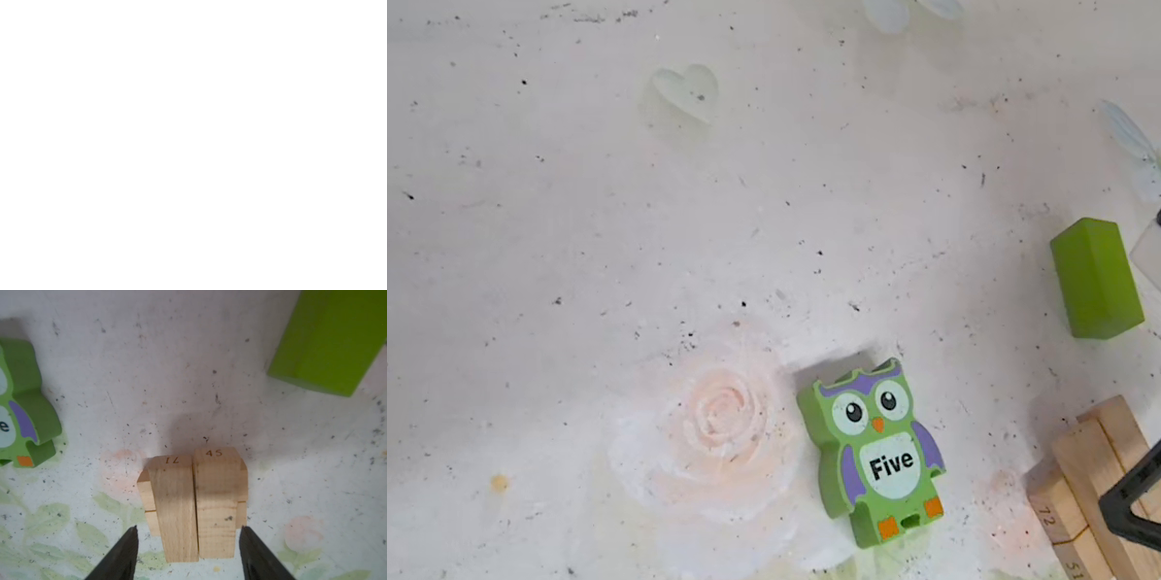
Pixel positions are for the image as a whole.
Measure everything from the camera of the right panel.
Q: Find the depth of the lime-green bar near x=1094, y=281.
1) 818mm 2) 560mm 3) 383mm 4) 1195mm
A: 3
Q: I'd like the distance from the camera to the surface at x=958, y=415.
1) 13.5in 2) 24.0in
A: 1
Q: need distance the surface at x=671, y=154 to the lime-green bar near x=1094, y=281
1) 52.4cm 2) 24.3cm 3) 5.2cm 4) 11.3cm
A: 2
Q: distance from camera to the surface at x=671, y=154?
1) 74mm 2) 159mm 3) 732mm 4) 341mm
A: 4
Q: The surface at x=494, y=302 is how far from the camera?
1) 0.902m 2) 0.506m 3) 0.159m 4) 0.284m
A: 4
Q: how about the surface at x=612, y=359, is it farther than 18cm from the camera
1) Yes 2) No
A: 1
